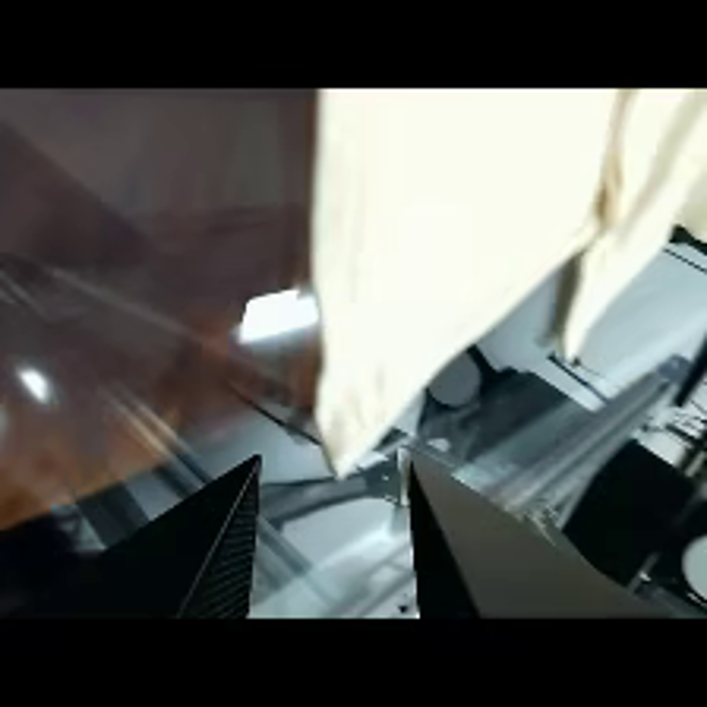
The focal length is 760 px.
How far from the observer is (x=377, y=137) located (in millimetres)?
165

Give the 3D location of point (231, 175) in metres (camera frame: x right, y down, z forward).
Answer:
(-0.018, -0.035, 0.140)

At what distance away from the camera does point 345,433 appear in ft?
0.71

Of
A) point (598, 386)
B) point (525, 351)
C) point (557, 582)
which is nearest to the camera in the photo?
point (557, 582)

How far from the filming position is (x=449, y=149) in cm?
18.9

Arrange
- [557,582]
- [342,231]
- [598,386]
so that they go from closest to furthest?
[557,582]
[342,231]
[598,386]

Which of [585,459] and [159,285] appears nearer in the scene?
[159,285]

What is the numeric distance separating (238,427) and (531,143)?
0.12 meters

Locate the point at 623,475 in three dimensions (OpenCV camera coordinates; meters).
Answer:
(0.243, 0.091, 0.627)

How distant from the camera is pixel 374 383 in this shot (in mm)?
224

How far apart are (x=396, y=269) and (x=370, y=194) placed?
0.102ft

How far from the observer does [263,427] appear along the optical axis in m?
0.20

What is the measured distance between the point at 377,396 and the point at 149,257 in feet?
0.35

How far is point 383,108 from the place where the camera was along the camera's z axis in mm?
162

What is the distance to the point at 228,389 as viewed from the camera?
0.18 metres

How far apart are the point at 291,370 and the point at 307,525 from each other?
0.324ft

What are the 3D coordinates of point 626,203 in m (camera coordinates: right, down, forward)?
(0.120, -0.066, 0.306)

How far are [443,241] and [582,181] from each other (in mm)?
82

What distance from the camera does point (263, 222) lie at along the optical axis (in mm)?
154

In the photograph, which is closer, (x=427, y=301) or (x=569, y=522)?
(x=427, y=301)

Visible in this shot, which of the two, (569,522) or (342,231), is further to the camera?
(569,522)

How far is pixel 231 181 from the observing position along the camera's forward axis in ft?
0.46

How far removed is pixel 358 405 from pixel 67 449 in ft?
0.30
